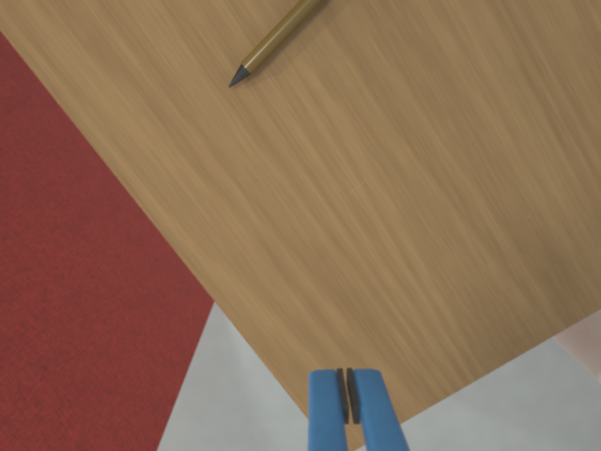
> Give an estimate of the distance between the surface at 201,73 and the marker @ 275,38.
5.8 centimetres
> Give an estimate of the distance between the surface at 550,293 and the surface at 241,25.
31.1 centimetres
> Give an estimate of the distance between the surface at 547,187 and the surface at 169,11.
30.1 centimetres
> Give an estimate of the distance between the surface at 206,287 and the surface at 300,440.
110.2 centimetres
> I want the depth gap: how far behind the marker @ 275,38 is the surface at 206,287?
5.8 centimetres
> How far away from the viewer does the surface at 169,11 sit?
33.2 centimetres
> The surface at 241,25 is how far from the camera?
33.5 centimetres
